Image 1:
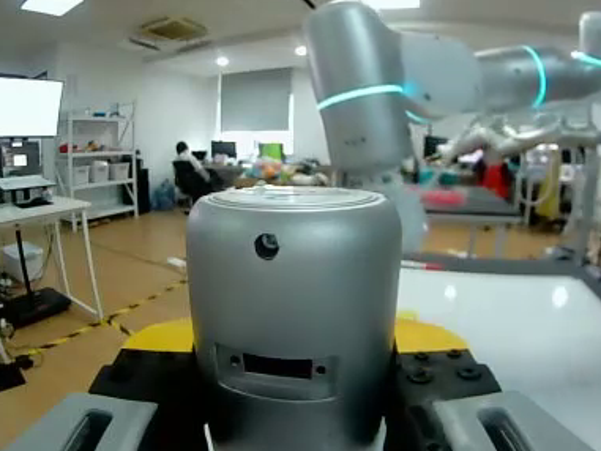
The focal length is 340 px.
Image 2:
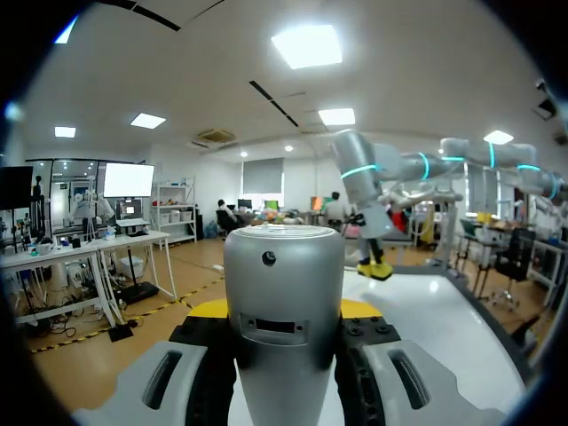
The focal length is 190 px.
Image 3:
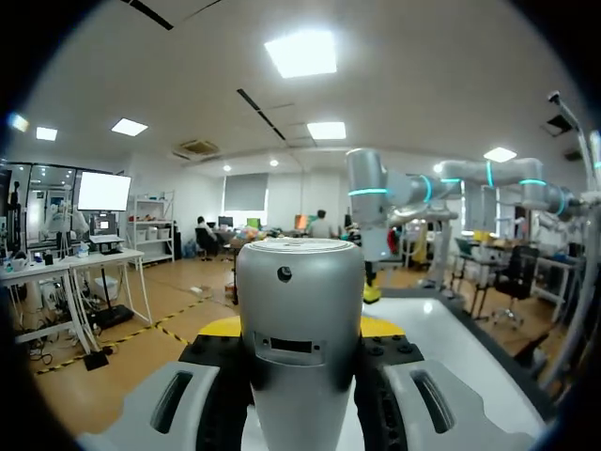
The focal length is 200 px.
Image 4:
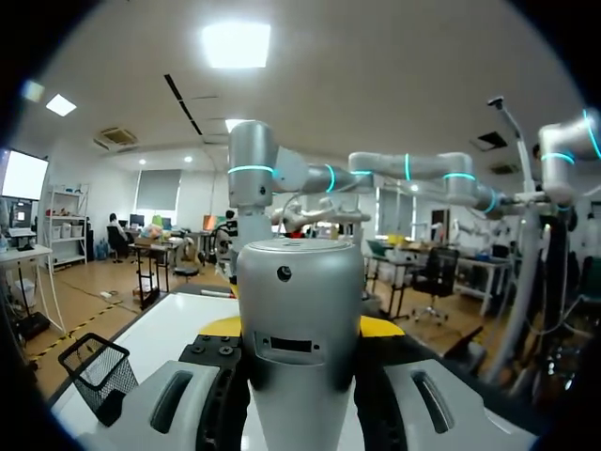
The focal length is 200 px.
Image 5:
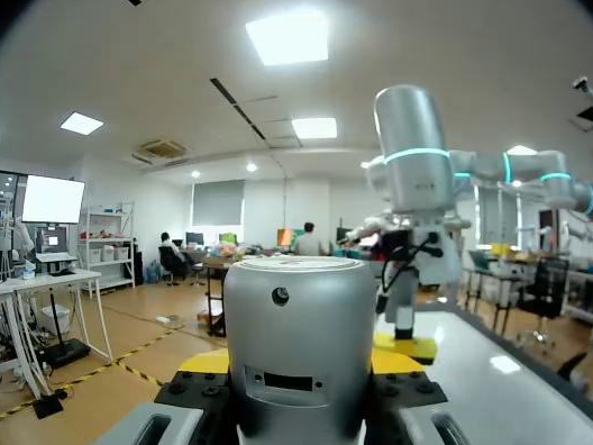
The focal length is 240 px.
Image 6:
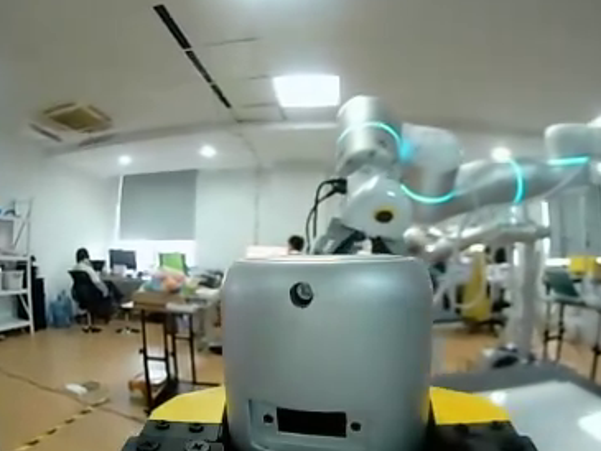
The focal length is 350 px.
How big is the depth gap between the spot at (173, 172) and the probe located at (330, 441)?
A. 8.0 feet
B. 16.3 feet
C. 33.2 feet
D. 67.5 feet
B

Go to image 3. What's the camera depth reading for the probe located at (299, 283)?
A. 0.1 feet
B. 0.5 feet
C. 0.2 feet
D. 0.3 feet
C

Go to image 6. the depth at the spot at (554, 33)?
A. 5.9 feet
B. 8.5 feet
A

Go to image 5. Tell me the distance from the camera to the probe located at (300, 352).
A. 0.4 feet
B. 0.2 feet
B

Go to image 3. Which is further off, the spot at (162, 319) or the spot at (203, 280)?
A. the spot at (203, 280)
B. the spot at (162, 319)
A

